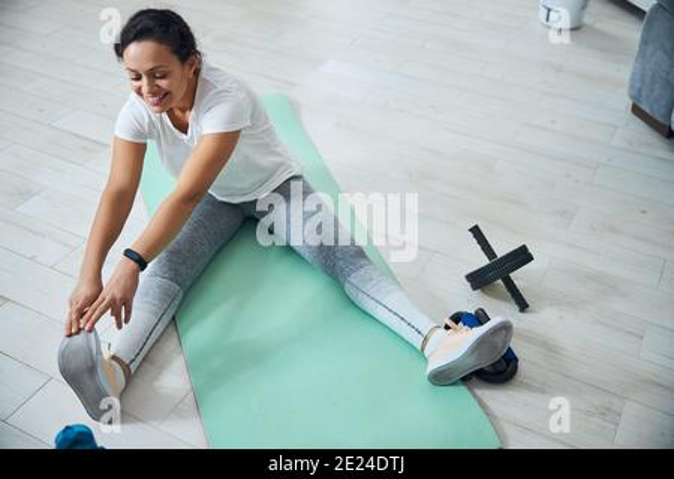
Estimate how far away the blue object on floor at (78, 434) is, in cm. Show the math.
Opposite edges: (54, 447), (101, 446)
Physical size ≈ 7.3 cm
Size in pixels = sqrt((101 - 54)^2 + (447 - 446)^2) = 47 px
Focal length ≈ 640 px
Depth = focal length * physical size / size in pixels = 640 * 7.3 / 47 = 99.4 cm
